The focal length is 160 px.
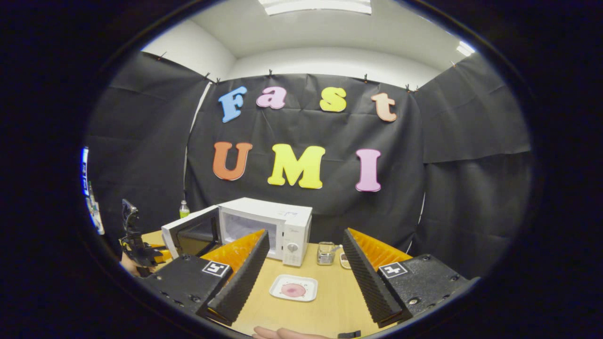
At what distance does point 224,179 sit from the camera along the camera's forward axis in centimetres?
94.1

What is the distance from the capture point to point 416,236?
0.748 m

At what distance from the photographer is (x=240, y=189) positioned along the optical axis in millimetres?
943

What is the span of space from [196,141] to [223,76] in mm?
1115

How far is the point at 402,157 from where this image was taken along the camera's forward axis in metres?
0.862

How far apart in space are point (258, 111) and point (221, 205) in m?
0.784

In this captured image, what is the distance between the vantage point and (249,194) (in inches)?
37.16

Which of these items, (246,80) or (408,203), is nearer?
(408,203)

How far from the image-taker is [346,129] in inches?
36.63

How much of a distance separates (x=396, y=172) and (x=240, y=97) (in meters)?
1.308

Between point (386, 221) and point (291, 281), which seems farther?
point (386, 221)

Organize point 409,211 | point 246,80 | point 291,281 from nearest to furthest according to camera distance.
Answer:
point 291,281 → point 409,211 → point 246,80

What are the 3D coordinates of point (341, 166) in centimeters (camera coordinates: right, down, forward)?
(23.4, -4.3, 91.3)

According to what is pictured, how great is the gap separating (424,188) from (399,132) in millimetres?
480

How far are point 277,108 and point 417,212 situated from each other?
4.259ft

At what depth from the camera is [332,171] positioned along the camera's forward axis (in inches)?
36.19

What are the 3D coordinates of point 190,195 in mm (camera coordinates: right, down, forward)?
(-838, 185, 868)

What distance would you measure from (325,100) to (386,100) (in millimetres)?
479

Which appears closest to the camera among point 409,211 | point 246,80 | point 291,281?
point 291,281

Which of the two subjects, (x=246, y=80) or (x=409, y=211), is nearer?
(x=409, y=211)

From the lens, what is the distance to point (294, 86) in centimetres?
99.7

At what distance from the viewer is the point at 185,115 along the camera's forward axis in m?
0.877

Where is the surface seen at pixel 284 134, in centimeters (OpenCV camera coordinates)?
(-13.0, -28.9, 97.0)
